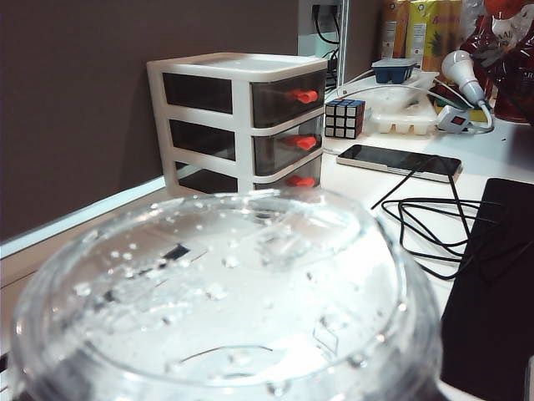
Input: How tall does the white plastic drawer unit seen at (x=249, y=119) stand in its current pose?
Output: 0.157 m
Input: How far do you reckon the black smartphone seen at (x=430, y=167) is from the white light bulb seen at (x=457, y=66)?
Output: 0.393 m
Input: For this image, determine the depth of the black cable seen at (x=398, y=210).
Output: 0.428 m
